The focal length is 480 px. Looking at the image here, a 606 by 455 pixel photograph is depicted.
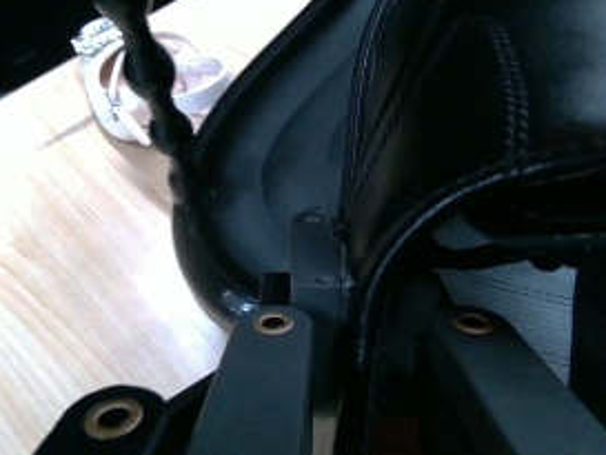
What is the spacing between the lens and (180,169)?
18.9 centimetres

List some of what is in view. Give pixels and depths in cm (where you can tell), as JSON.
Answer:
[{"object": "black leather shoe", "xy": [549, 100]}, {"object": "beaded post", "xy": [147, 69], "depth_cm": 14.8}]

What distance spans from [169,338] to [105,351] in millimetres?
37

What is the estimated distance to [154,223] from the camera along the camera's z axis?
0.33m

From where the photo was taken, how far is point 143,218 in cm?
32.8

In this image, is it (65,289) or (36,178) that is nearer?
(65,289)

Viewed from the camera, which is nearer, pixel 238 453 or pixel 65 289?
pixel 238 453

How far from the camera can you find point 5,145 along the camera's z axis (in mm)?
364

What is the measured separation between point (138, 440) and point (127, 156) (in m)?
0.33

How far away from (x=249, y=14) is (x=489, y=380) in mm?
445

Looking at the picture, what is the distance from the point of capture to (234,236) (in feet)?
0.66

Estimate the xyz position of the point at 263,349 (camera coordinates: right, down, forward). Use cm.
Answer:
(-0.6, 1.7, 6.8)

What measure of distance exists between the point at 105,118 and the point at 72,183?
5.2 centimetres

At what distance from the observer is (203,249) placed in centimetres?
19.5

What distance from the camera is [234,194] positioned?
0.21 m

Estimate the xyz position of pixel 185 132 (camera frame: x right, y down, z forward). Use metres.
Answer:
(-0.042, -0.034, 0.174)

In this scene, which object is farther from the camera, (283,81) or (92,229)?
(92,229)

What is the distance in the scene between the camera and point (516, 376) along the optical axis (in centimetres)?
6.1
